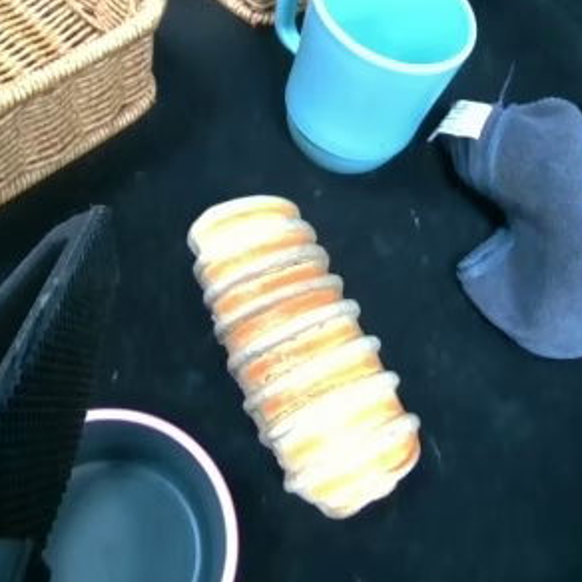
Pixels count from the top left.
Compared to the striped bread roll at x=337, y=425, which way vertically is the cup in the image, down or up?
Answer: up
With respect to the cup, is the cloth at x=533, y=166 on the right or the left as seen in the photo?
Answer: right
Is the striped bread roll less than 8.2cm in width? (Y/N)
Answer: Y
